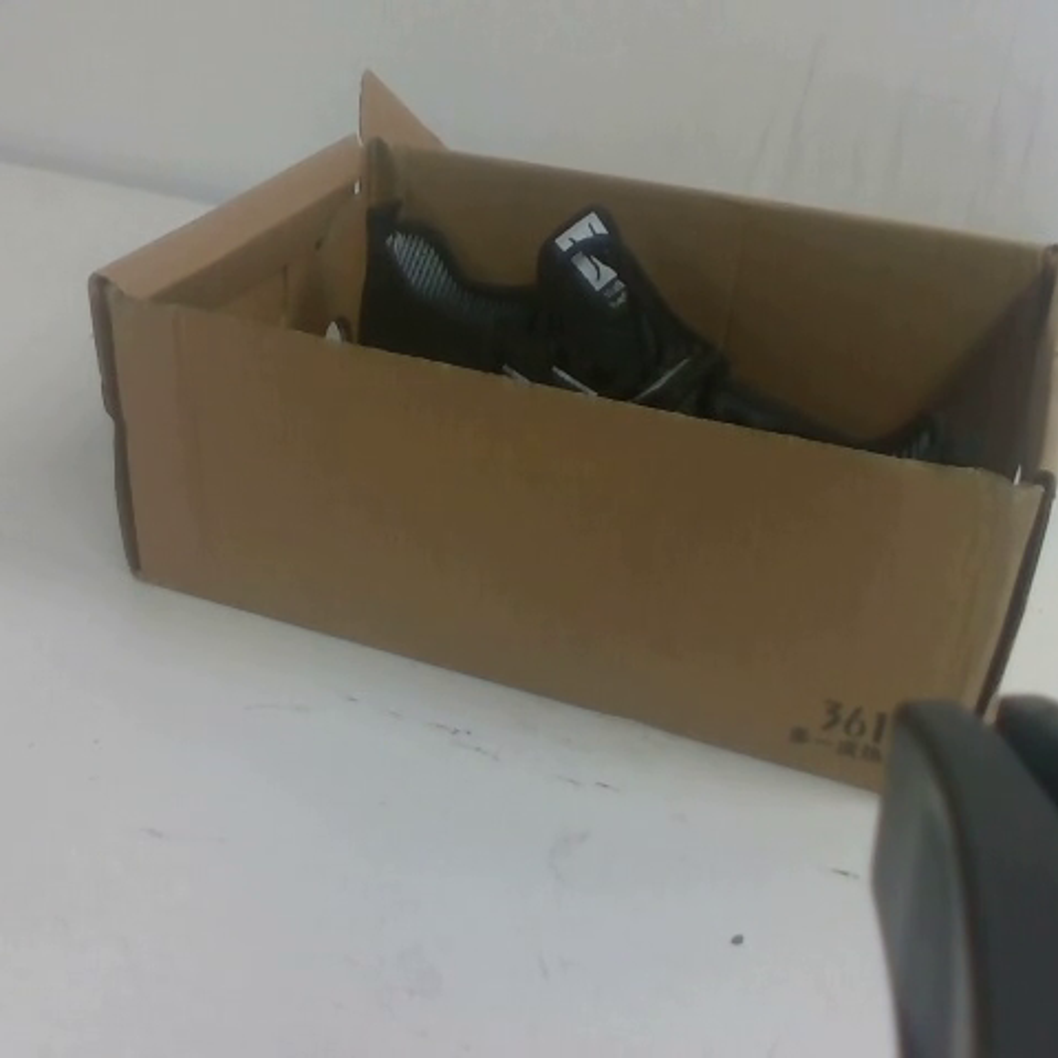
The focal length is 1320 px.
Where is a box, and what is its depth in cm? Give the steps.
Pixel: (558, 552)
Opposite edges: (91, 303), (1050, 508)
Size in pixels = √((1050 − 91)² + (508 − 303)²) = 981 px
Physical size ≈ 32.0 cm
Depth = focal length × physical size ÷ size in pixels = 1320 × 32.0 ÷ 981 = 43.1 cm
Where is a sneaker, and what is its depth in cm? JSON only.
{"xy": [525, 329], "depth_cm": 55.9}
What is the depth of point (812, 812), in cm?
43.6
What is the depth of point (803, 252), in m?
0.574
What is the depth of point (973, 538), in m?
0.386
